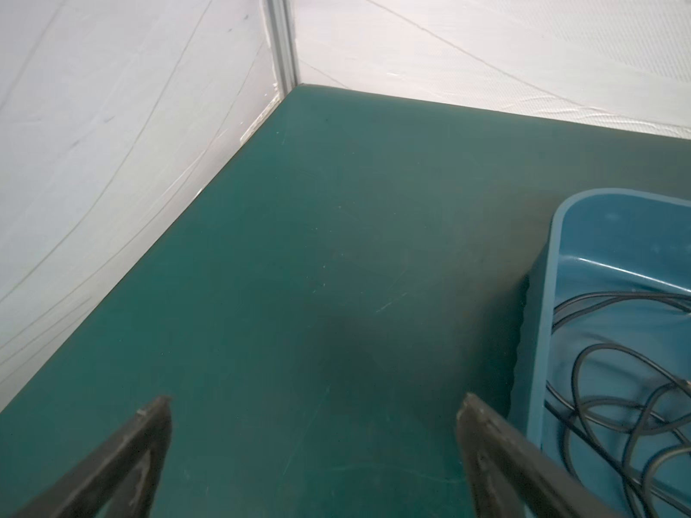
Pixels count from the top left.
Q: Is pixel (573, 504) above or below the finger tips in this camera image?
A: below
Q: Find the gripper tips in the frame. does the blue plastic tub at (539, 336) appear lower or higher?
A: higher
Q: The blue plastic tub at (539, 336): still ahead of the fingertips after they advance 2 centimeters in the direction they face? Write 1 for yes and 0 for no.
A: 1
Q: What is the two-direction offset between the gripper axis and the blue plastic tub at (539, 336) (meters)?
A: right 0.123 meters / down 0.021 meters
